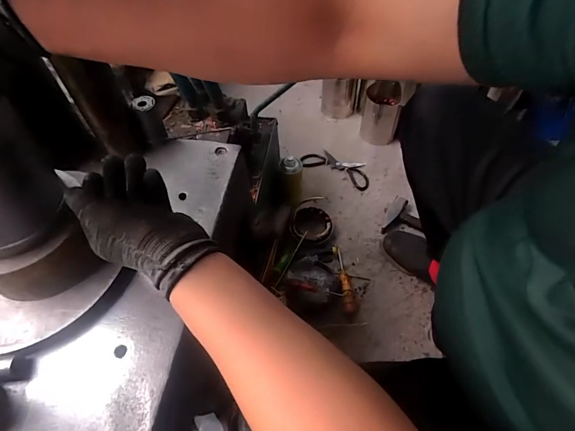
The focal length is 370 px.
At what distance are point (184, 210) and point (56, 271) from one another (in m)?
0.178

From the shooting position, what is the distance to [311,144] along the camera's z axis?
3.961ft

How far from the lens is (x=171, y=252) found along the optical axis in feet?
1.032

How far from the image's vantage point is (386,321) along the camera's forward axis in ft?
2.849

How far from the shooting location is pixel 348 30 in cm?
27.7

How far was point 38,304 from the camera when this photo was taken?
428mm

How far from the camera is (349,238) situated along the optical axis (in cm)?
99.3

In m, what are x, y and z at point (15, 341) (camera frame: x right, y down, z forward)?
(-0.299, 0.139, 0.402)

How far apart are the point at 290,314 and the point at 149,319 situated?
0.204 m

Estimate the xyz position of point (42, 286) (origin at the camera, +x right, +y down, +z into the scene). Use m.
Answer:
(-0.279, 0.081, 0.417)

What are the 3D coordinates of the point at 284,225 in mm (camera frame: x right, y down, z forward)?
(-7, 27, 1001)

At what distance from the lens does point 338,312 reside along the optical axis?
0.865 metres

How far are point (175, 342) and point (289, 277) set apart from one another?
490 millimetres

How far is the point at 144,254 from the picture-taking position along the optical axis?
0.316 meters

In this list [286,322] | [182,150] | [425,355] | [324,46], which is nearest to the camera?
[324,46]

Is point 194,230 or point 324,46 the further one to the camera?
point 194,230

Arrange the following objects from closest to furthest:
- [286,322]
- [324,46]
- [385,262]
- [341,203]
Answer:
[324,46] → [286,322] → [385,262] → [341,203]

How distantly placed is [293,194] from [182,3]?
0.822 m

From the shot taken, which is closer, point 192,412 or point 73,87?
point 73,87

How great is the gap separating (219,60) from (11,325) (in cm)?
37.9

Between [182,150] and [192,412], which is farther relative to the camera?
[192,412]

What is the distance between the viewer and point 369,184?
3.620ft

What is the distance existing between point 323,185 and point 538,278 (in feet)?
2.690
